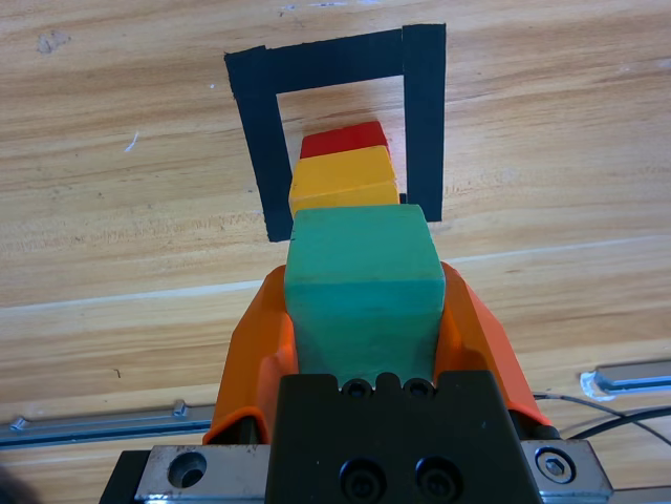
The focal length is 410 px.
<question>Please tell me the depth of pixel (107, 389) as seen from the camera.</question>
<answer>31.7 centimetres</answer>
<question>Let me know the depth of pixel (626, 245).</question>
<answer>25.2 centimetres</answer>
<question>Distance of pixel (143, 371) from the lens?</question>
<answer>30.7 centimetres</answer>
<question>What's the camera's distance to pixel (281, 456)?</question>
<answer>6.2 centimetres</answer>
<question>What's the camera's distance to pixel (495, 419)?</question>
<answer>6.6 centimetres</answer>
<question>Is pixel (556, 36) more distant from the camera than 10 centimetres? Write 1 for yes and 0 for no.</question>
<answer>1</answer>
